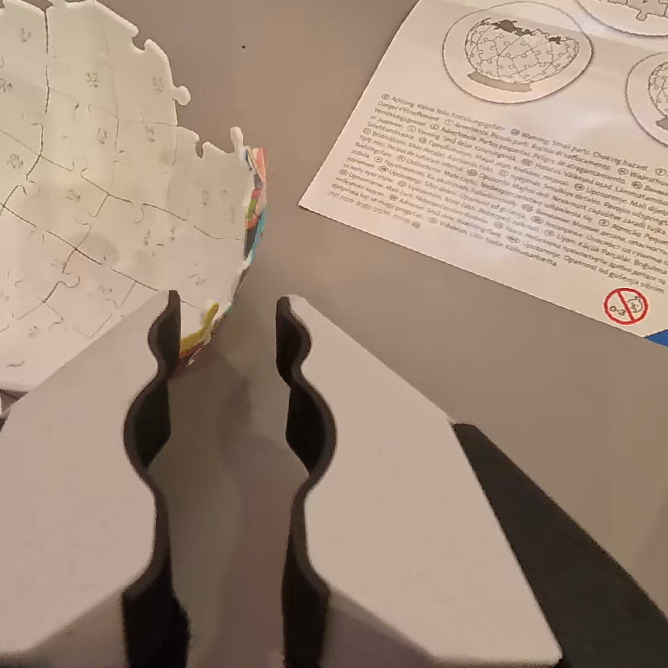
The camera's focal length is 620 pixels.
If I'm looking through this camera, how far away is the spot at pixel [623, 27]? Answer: around 251 mm
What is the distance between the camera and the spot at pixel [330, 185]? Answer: around 235 mm
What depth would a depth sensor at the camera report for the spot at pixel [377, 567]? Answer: around 73 mm
